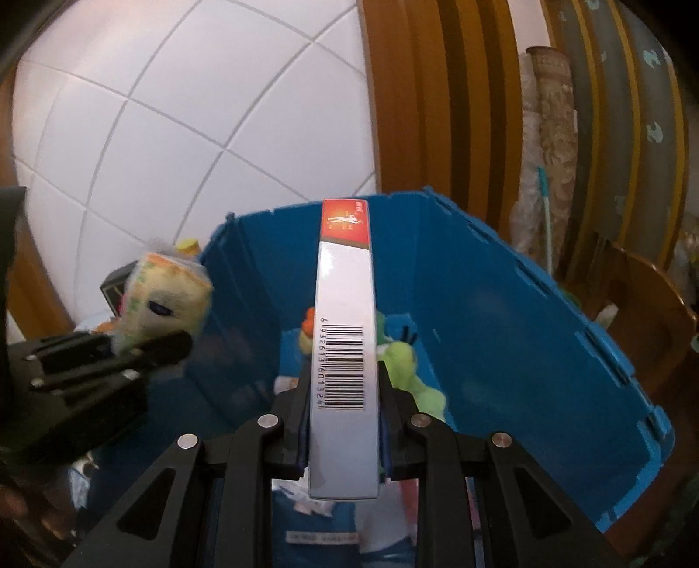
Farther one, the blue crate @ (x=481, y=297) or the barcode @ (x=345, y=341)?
the blue crate
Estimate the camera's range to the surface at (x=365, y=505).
~30.8 cm
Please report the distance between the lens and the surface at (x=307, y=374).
~10.3 cm
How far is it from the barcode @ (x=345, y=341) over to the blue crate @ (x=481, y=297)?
~30.0 cm
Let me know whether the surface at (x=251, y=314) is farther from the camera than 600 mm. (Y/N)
N
